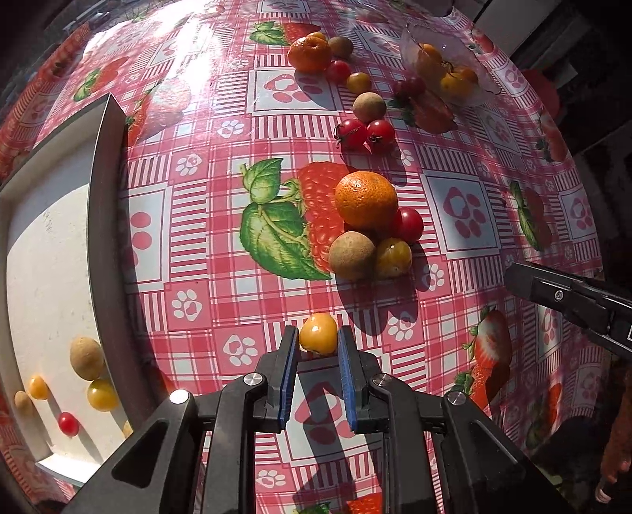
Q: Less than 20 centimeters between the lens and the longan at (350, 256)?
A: yes
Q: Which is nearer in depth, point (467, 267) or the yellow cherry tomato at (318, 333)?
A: the yellow cherry tomato at (318, 333)
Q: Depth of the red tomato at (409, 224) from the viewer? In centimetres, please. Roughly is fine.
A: 13 centimeters
